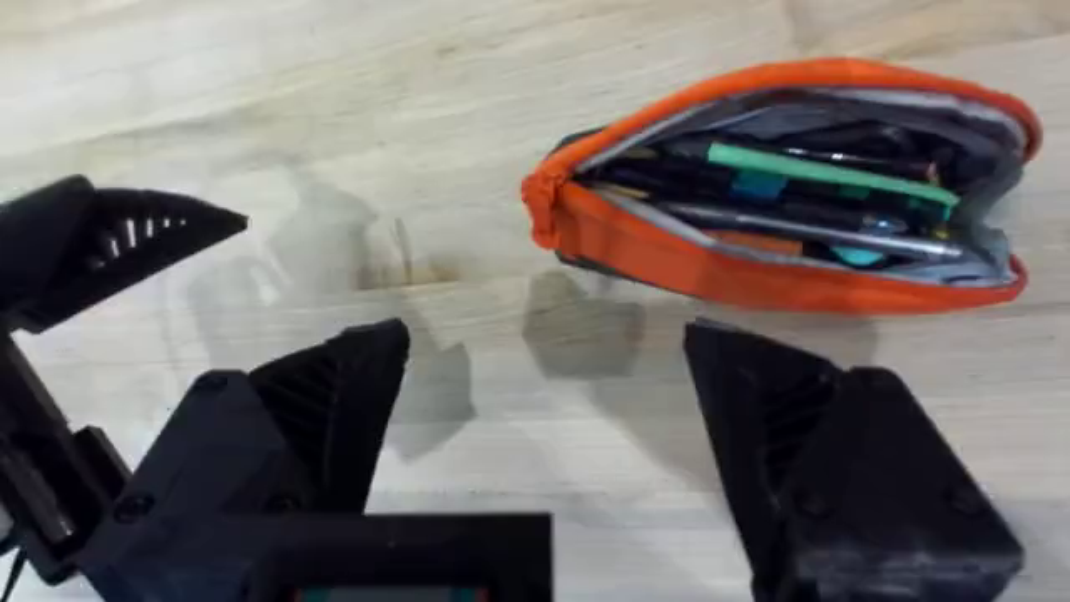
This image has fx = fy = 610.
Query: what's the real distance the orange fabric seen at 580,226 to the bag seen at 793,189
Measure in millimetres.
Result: 102
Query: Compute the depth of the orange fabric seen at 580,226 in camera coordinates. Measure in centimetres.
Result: 29.2
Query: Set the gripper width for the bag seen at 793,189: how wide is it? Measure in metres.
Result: 0.106
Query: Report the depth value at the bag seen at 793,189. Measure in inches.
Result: 11.4
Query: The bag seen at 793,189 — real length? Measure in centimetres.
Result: 21.1
